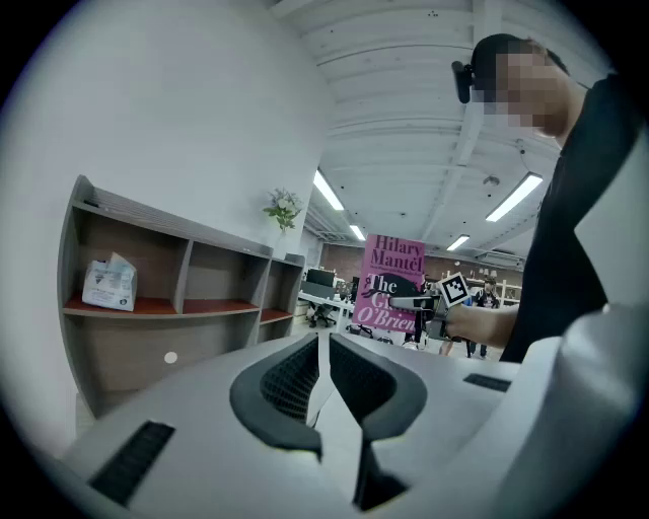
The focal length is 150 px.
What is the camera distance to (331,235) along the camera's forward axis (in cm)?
466.3

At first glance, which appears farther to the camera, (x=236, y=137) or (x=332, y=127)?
(x=332, y=127)

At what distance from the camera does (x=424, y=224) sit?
3.350 m

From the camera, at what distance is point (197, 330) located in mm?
459

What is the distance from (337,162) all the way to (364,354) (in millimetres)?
2528

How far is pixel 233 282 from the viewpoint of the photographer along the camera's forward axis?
0.605 metres

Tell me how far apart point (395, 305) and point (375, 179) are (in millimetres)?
2490

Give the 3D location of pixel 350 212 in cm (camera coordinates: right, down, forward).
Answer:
(59.5, -114.0, 365.3)

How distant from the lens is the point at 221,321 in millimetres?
559

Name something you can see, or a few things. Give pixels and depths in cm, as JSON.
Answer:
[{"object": "book", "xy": [391, 285], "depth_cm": 37.2}, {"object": "small plant", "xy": [282, 210], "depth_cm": 62.4}]

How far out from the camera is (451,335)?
11.25 inches

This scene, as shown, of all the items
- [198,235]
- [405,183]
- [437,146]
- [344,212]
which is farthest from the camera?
[344,212]

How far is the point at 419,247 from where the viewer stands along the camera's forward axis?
1.251 feet

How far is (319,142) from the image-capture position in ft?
3.422

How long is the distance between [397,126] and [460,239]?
2.798 metres

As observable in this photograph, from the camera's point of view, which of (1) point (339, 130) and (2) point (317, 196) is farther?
(2) point (317, 196)

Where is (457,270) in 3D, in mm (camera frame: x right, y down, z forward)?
(3968, 351, 3787)

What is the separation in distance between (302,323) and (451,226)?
440.1 centimetres
